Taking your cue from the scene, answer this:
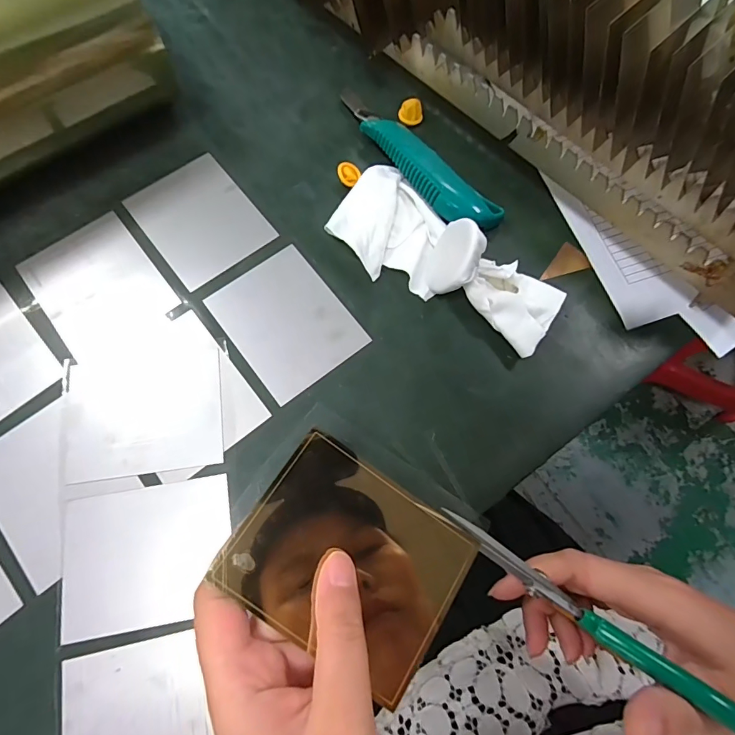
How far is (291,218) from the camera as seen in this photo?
327mm

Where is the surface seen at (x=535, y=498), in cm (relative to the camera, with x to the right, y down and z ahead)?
(38.8, 30.4, 97.1)

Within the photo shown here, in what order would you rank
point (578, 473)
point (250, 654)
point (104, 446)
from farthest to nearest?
point (578, 473) > point (104, 446) > point (250, 654)

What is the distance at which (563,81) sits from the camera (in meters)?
0.295

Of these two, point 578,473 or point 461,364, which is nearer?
point 461,364

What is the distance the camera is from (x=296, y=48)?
382mm

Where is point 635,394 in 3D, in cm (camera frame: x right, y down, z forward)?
(66.4, 6.6, 103.9)

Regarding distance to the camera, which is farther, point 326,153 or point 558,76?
point 326,153

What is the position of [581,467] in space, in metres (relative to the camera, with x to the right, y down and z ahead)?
(0.509, 0.236, 0.995)

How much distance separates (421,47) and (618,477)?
3.275 feet

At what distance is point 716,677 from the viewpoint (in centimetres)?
18.5

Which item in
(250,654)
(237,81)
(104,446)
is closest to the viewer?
(250,654)

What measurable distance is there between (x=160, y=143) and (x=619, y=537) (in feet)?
3.662

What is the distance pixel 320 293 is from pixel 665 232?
244 mm

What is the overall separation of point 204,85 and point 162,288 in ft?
0.628

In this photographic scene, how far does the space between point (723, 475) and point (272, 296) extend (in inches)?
46.27

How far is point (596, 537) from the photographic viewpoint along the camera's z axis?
0.955 m

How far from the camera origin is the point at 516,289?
0.313 m

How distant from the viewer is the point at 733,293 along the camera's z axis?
0.283 m

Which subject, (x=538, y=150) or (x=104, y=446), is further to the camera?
(x=538, y=150)

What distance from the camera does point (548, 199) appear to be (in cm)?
34.4

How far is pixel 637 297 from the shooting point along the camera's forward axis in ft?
1.043

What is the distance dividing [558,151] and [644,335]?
151mm
